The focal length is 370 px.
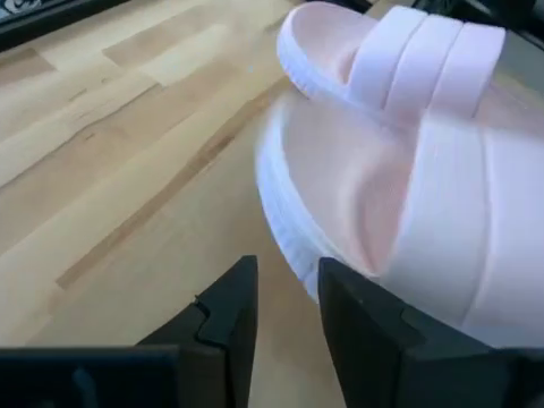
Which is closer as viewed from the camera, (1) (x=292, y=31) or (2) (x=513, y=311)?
(2) (x=513, y=311)

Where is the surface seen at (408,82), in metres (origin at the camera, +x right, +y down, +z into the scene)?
(0.076, -0.068, 0.209)

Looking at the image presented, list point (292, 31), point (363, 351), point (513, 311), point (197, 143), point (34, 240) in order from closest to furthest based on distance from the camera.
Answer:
point (363, 351)
point (513, 311)
point (292, 31)
point (34, 240)
point (197, 143)

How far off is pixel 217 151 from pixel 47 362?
1.205ft

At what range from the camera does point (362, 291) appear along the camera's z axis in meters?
0.081

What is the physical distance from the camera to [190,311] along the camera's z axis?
0.233ft

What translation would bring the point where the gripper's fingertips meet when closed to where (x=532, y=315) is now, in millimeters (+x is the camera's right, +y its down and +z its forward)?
(79, 16, 12)

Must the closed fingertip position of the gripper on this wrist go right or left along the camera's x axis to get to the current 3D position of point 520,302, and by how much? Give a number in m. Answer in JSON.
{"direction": "right", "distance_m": 0.076}

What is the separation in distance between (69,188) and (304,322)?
0.240m

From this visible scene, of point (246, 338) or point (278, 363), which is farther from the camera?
point (278, 363)

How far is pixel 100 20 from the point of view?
44.2cm

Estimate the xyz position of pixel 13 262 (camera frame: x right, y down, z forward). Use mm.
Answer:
(-201, 45, 273)

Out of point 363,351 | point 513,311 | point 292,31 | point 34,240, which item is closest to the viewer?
point 363,351

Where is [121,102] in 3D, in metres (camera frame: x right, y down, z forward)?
(-0.161, -0.109, 0.386)

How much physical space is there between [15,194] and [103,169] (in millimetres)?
75

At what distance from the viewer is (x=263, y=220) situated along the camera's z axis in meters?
0.365

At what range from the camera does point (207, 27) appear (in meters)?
0.501

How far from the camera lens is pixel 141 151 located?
362 millimetres

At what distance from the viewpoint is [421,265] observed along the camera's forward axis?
0.124 meters

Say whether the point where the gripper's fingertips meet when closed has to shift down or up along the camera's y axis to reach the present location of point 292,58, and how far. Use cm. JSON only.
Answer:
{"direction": "up", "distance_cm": 10.7}

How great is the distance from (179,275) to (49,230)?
0.114 meters

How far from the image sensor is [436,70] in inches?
8.07

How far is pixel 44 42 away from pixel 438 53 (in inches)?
16.03

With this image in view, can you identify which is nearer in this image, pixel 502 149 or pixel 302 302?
pixel 502 149

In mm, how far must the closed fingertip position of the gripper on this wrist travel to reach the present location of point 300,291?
236

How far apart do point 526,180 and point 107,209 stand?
30.2 centimetres

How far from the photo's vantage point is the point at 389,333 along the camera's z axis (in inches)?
2.49
